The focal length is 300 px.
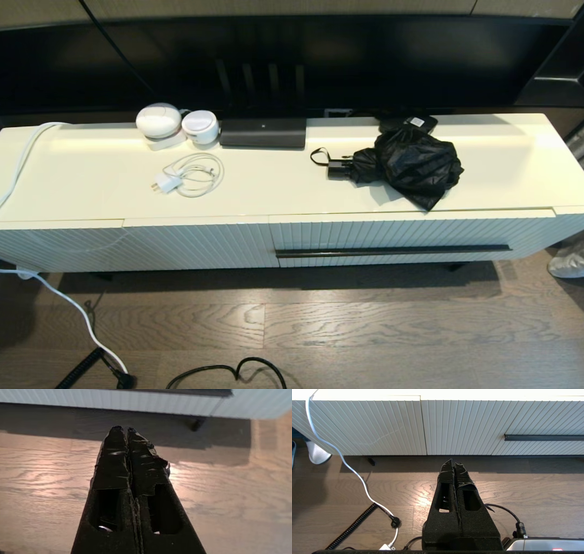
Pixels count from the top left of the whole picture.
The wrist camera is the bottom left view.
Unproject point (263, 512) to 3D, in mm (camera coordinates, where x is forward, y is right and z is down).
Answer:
(805, 289, 102)

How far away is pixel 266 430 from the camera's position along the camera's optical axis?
0.85m

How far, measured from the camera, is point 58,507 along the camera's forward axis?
0.77 m

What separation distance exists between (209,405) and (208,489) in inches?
9.47

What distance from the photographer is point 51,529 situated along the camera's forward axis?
2.476ft

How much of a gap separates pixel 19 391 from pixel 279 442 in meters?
0.68

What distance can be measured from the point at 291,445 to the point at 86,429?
547 mm

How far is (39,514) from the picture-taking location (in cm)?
76.0

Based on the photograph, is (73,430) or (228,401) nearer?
(228,401)

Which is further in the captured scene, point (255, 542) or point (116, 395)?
point (255, 542)

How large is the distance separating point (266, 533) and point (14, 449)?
0.69 meters

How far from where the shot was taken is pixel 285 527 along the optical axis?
0.80 metres

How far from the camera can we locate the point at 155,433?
0.83 m

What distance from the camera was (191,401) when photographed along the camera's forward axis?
25.22 inches

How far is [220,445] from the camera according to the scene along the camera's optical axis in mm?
834

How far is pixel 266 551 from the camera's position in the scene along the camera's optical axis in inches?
30.93

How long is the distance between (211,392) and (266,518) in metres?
0.39

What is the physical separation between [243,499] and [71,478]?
1.467ft

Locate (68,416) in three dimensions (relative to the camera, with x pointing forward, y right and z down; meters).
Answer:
(0.821, -0.223, -0.156)

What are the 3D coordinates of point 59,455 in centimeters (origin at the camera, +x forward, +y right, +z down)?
(79.7, -23.9, -4.4)
